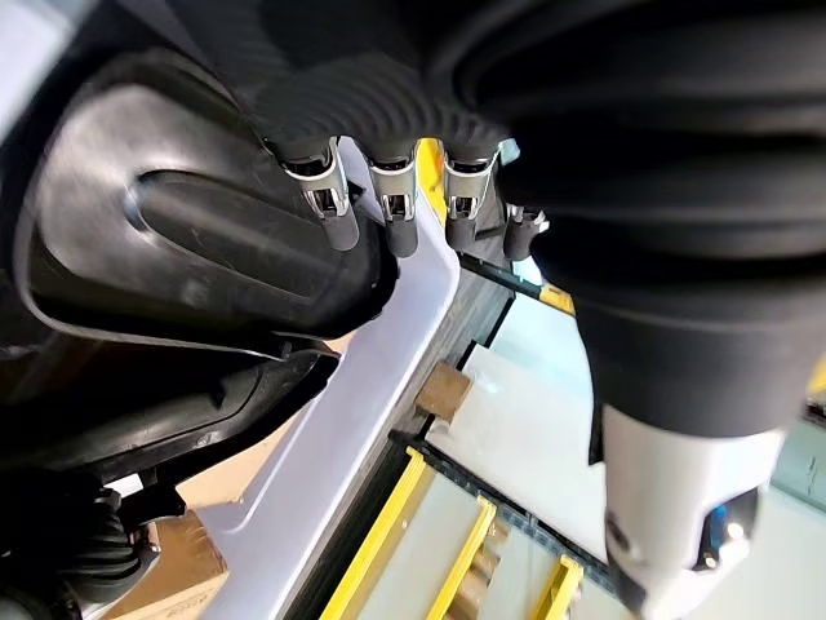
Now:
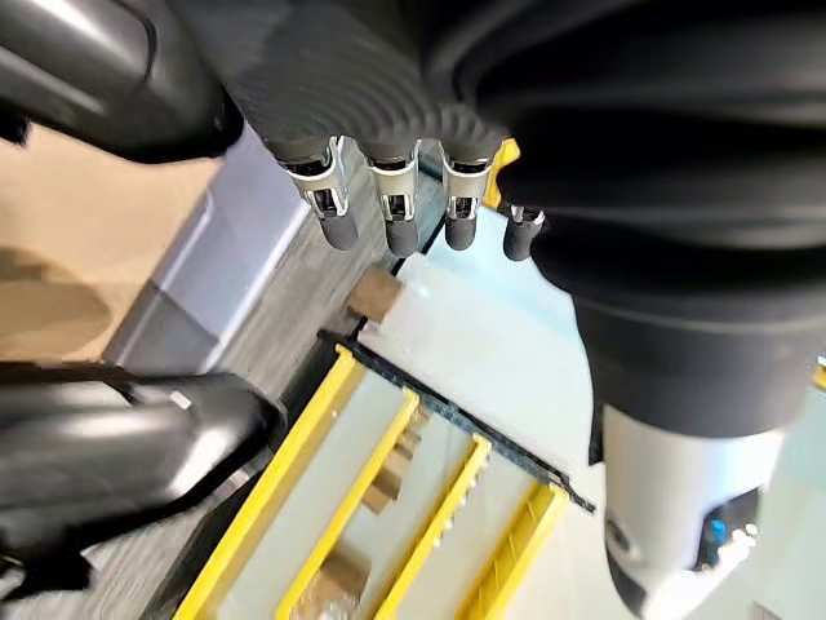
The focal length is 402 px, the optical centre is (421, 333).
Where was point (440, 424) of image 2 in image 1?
[520, 541]
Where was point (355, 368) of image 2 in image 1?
[425, 472]
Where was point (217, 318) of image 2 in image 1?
[342, 462]
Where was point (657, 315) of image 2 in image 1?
on the gripper
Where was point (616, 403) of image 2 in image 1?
on the gripper
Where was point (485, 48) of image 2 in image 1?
on the gripper
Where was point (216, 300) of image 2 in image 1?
[342, 443]
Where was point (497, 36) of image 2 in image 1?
on the gripper
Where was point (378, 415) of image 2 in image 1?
[451, 526]
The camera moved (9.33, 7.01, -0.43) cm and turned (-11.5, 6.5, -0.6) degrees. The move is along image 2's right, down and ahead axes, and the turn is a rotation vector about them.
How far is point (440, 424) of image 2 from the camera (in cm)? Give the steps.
In image 1: (520, 541)
Lens distortion: small
With the camera's turn undone = (520, 541) rotated by (11.5, -6.5, 0.6) degrees = (465, 445)
Shift in x = 465 - 440 = 25 px
Pixels from centre = 465 - 421 = 44 px
Depth = (focal length * move right - pixels from centre * move ahead) / shift = (402 * 9.33 - 44 * (-0.43)) / 25 = (3750.66 - (-18.92)) / 25 = 3769.58 / 25 = 150.8 cm
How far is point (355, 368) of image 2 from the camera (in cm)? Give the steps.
In image 1: (425, 472)
Lens distortion: small
With the camera's turn undone = (425, 472) rotated by (11.5, -6.5, 0.6) degrees = (379, 387)
Shift in x = 379 - 355 = 24 px
Pixels from centre = 379 - 421 = -42 px
Depth = (focal length * move right - pixels from centre * move ahead) / shift = (402 * 9.33 - (-42) * (-0.43)) / 24 = (3750.66 - 18.06) / 24 = 3732.6 / 24 = 155.5 cm
